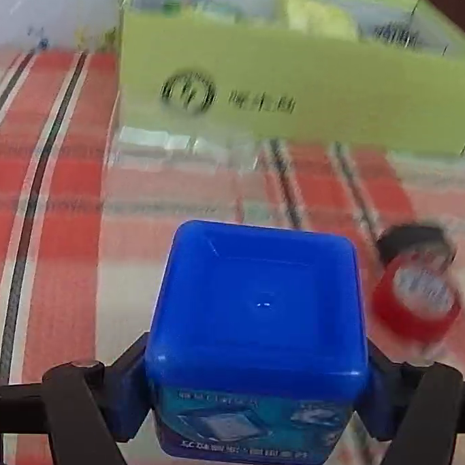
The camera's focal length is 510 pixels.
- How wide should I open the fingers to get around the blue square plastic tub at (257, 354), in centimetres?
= 4.9
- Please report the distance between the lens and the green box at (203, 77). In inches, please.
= 12.5
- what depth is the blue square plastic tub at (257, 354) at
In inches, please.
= 4.1
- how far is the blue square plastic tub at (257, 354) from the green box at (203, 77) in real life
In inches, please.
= 9.7
